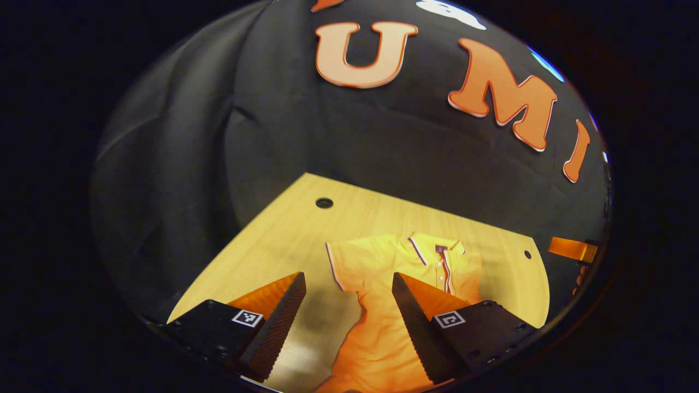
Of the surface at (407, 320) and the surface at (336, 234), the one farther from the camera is the surface at (336, 234).
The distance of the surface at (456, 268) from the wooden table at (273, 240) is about 18 in.
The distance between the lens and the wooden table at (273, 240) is 15 in.
